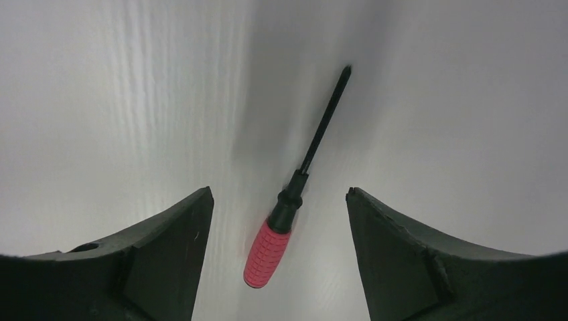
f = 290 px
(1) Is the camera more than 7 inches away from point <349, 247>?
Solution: yes
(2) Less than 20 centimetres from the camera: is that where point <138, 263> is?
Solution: yes
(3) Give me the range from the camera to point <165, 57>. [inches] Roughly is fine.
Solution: roughly 6 inches
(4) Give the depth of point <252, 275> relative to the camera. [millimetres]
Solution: roughly 206 millimetres
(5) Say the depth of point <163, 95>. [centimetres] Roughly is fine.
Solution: roughly 16 centimetres
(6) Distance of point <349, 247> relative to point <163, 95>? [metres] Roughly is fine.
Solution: roughly 0.17 metres
